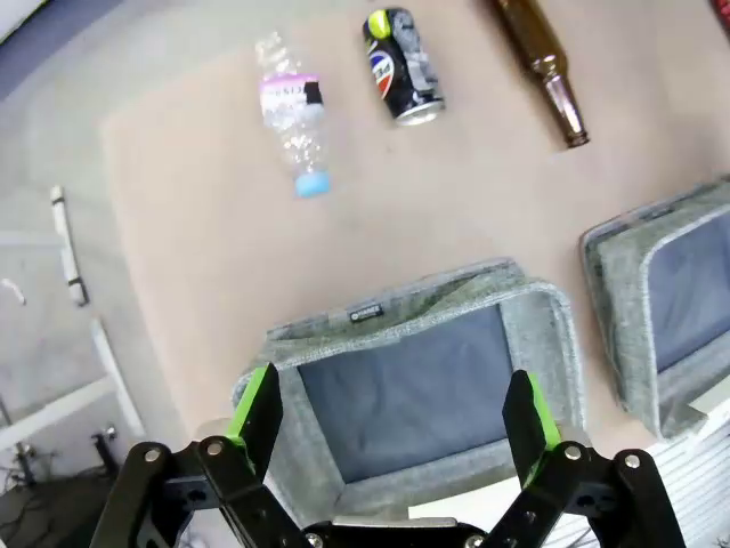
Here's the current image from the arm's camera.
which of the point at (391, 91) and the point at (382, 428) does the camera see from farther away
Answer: The point at (382, 428).
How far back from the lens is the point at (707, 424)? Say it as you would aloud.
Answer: Thirty-two centimetres.
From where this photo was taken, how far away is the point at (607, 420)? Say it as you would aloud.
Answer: Forty-one centimetres.
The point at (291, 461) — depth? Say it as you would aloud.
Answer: Thirty-eight centimetres.
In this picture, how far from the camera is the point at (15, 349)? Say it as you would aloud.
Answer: One hundred twenty-two centimetres.
